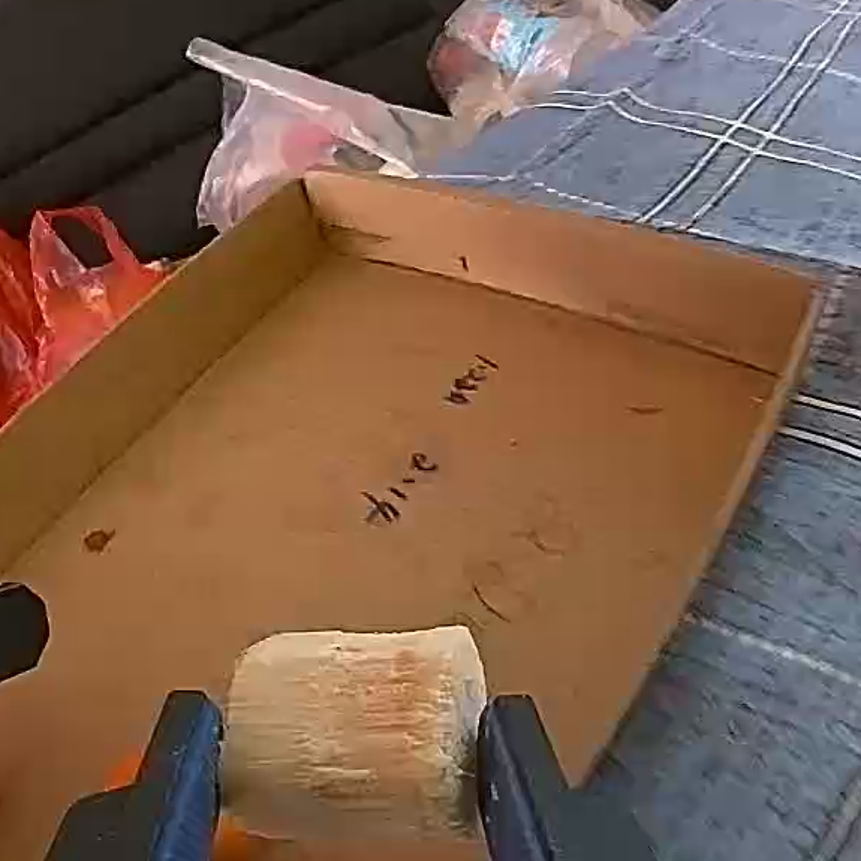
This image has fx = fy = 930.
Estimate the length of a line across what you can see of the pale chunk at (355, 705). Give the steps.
Actual size ~ 2.9 cm
Edge pixels: (355, 632), (355, 839)
Size in the image = 839 - 632 = 207 px
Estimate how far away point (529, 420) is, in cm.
27.6
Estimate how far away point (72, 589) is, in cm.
28.2
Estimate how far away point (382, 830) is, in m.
0.116
